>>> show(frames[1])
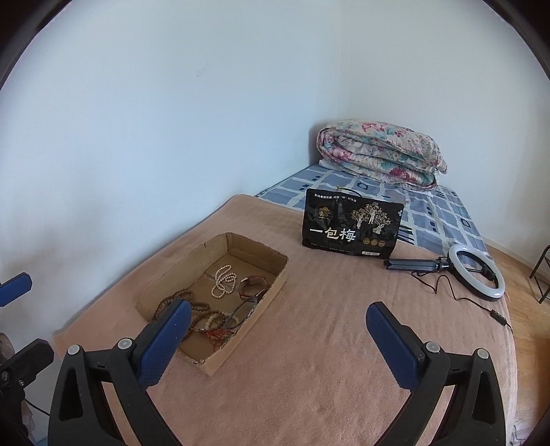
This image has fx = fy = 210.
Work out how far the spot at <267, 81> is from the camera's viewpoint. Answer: Looks like 634 millimeters.
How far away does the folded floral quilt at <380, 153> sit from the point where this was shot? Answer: I'd say 966 millimeters.
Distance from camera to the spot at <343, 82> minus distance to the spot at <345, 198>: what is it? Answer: 739 millimeters more distance.
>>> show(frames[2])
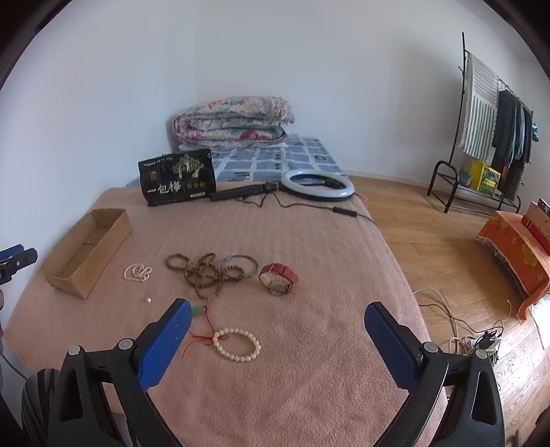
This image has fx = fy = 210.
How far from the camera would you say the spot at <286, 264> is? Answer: Estimated at 403 millimeters.
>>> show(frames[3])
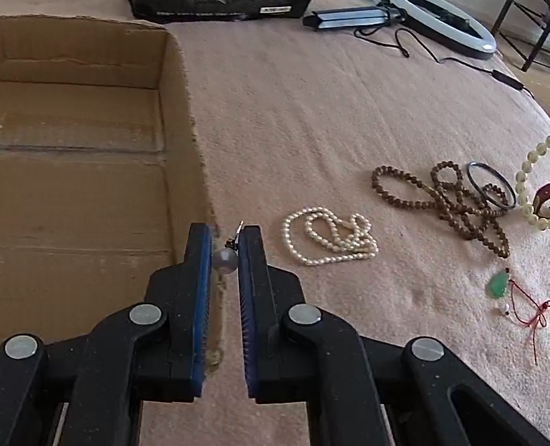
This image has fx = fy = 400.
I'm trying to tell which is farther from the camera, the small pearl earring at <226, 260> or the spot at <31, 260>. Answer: The spot at <31, 260> lies farther out.
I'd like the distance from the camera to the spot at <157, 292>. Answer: Maybe 94 millimeters.
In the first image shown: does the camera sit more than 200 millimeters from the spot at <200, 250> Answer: Yes
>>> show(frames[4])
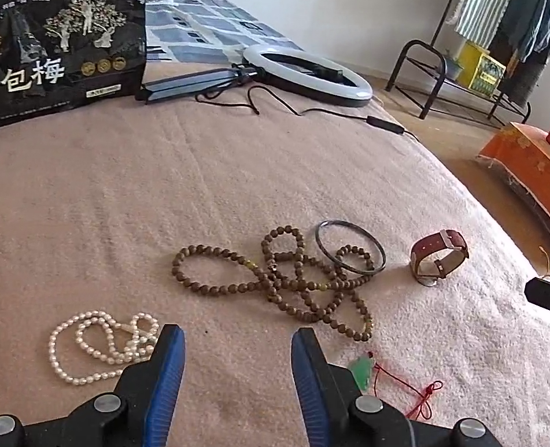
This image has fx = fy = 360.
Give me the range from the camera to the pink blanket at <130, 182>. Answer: Looks like 294 millimeters.
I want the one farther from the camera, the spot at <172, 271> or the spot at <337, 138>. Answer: Looks like the spot at <337, 138>.
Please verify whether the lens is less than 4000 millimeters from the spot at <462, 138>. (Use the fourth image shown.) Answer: Yes
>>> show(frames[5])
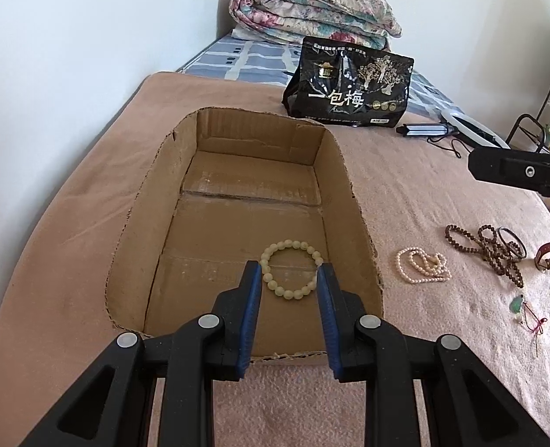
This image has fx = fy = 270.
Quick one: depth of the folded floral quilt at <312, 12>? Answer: The depth is 849 millimeters.
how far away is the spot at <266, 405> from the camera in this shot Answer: Looks like 164 millimeters.
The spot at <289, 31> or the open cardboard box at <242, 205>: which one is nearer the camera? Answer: I'd say the open cardboard box at <242, 205>.
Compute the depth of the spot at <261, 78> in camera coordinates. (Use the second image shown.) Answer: 1300 millimeters, roughly.
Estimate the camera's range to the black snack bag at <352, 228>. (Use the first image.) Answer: It's about 479 millimeters away.
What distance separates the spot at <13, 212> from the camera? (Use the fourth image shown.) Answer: Close to 231 millimeters.
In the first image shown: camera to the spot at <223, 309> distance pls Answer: 363 millimeters, roughly.
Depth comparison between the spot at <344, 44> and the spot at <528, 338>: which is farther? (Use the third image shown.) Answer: The spot at <344, 44> is farther.
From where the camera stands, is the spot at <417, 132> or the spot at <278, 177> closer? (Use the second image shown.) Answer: Should be the spot at <278, 177>.
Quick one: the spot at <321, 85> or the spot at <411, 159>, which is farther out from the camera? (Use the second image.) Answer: I'd go with the spot at <411, 159>.
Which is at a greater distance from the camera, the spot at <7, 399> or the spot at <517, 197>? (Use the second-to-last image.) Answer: The more distant is the spot at <517, 197>.
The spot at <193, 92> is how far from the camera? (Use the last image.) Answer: 458 millimeters, roughly.
